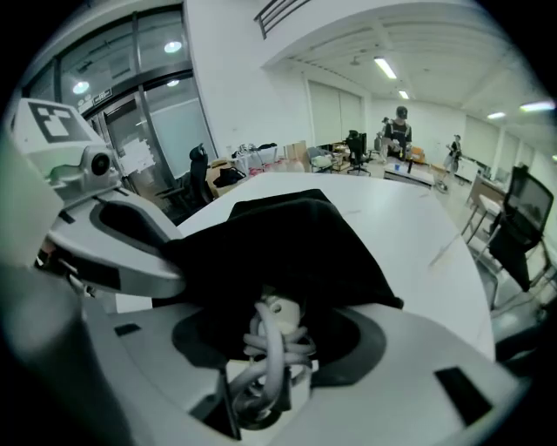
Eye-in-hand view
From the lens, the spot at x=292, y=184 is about 0.4 m away.
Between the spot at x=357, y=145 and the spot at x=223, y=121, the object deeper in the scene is the spot at x=357, y=145.
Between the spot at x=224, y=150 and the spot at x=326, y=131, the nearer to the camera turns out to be the spot at x=224, y=150.
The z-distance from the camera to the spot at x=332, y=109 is 2.9 m.
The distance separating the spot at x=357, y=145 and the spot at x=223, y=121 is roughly 2.8 m.
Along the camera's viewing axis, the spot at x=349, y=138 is 2.5 m out.
